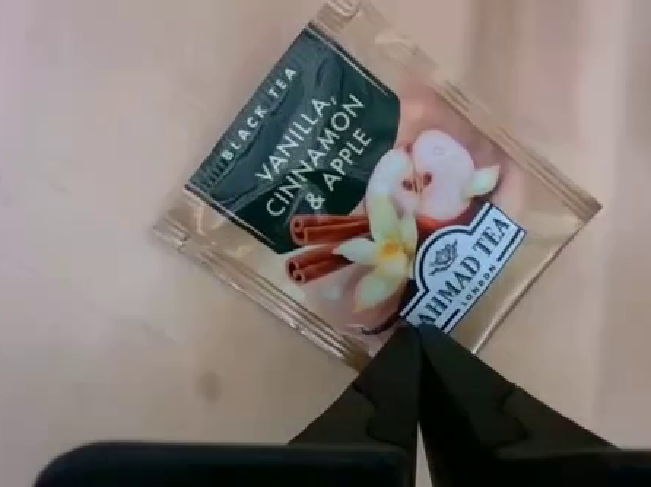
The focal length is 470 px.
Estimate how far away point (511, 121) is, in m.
0.099
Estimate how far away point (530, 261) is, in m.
0.099
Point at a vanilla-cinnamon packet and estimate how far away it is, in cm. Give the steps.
Pixel: (370, 207)
Edge pixels: (246, 104), (500, 321)
Apparent span = √((500 - 246)² + (321 - 104)²) = 334 px
Physical span ≈ 6.7 cm
Distance = focal length × physical span / apparent span = 470 × 6.7 / 334 = 9.4 cm
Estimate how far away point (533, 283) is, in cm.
9.9
